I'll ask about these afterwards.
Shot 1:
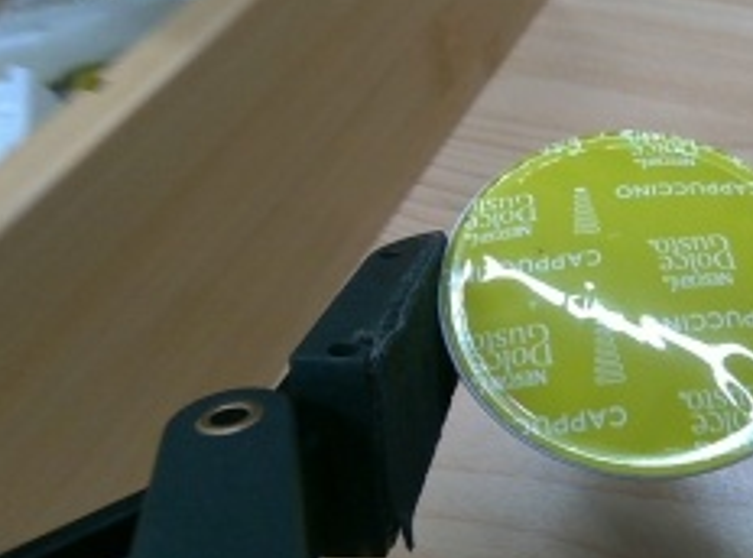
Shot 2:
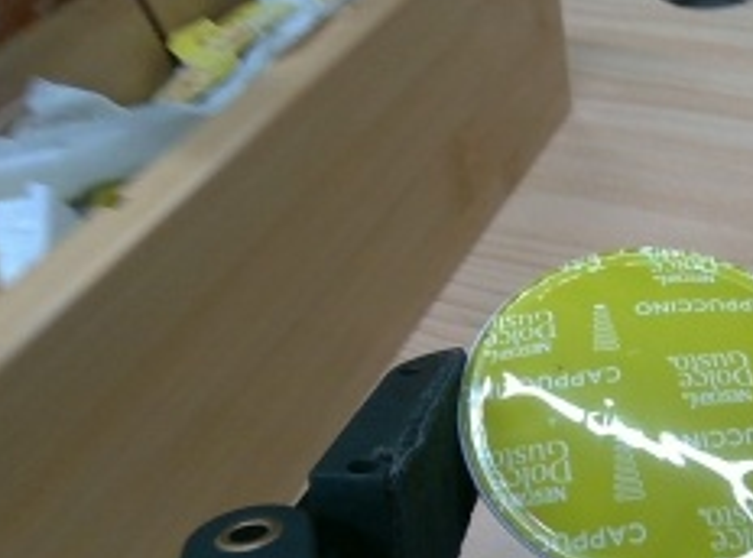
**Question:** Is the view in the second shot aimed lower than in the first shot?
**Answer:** No

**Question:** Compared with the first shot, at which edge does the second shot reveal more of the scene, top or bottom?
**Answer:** Top

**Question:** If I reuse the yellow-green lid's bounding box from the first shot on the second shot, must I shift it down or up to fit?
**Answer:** Down

